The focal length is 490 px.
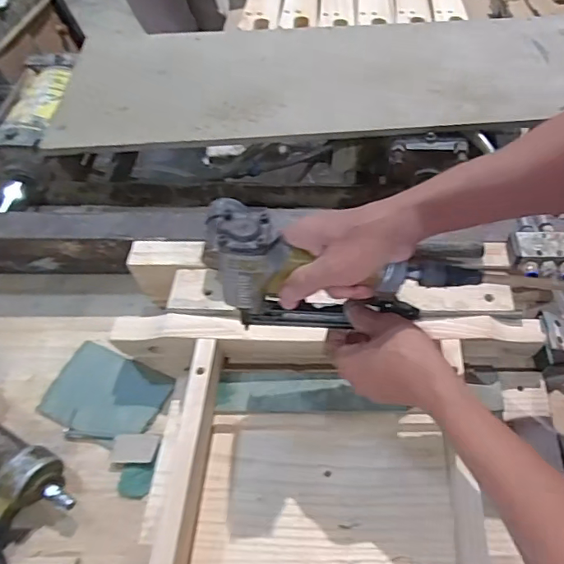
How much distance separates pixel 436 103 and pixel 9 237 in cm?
59.0

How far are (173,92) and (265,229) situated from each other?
1.413 feet

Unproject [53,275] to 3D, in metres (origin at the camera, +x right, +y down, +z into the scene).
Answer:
(-0.294, -0.013, 0.735)

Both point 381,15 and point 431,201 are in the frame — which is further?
point 381,15

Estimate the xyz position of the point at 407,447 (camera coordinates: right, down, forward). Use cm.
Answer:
(14.0, 17.8, 52.0)

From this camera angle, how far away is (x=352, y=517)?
1.625 ft

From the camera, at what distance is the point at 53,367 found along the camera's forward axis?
0.664 metres

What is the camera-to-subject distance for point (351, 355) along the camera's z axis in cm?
44.4

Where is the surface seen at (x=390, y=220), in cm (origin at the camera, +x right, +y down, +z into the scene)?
(9.3, -5.2, 39.5)

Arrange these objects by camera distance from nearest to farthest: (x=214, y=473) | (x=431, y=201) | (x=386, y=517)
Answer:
(x=431, y=201) < (x=386, y=517) < (x=214, y=473)

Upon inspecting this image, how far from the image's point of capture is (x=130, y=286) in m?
0.710

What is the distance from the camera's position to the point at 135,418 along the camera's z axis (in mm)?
602

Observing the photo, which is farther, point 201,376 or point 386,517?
point 201,376

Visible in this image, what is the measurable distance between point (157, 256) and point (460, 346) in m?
0.374

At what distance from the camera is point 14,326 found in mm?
705

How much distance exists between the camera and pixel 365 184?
2.401 ft

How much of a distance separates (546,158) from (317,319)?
26.8cm

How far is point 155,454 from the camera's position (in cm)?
57.2

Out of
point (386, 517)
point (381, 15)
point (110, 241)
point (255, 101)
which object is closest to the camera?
point (386, 517)

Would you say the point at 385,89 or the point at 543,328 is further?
the point at 385,89

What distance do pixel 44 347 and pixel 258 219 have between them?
38.2cm

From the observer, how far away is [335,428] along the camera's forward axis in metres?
0.541

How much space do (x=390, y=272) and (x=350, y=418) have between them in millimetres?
188
